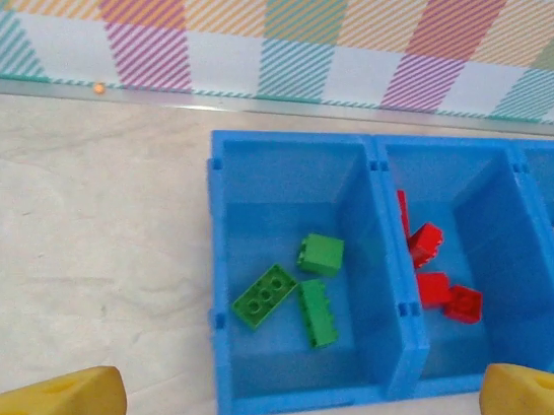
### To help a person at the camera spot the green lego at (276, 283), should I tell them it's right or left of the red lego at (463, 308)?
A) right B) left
B

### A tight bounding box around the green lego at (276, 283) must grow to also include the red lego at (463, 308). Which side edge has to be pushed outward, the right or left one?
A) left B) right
B

